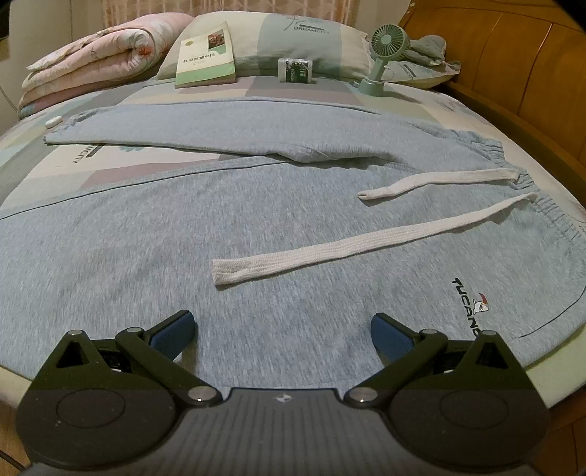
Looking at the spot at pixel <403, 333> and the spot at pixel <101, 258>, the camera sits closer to the spot at pixel <403, 333>.
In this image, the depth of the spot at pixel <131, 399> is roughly 5.0 cm.
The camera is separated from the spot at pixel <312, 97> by 49.6 cm.
